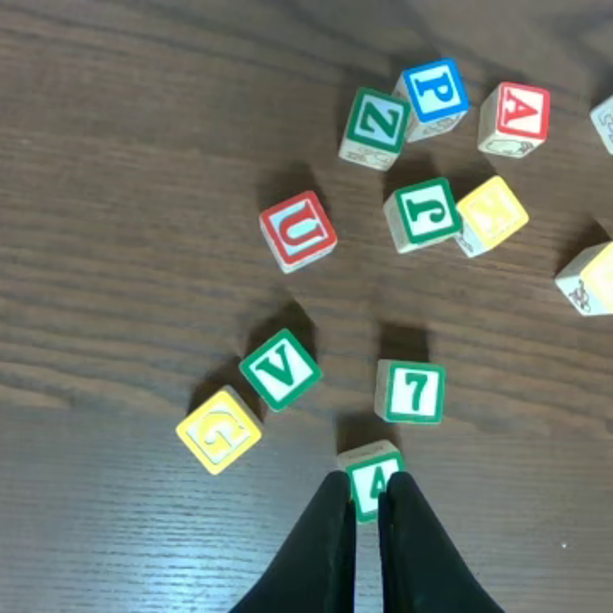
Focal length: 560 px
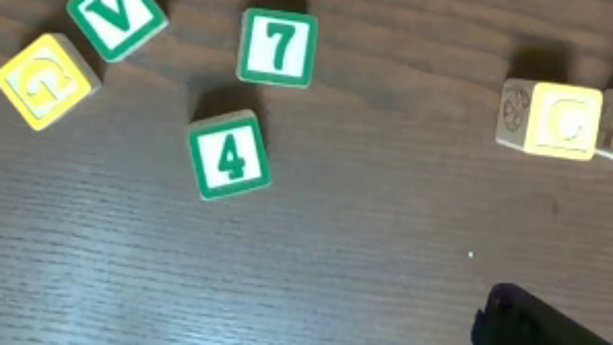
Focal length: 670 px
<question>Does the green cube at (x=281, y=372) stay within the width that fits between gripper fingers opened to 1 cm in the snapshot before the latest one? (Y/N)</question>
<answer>N.</answer>
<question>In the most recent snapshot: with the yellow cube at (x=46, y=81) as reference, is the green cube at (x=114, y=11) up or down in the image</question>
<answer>Up.</answer>
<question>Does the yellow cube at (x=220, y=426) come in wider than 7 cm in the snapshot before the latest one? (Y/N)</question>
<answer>N.</answer>
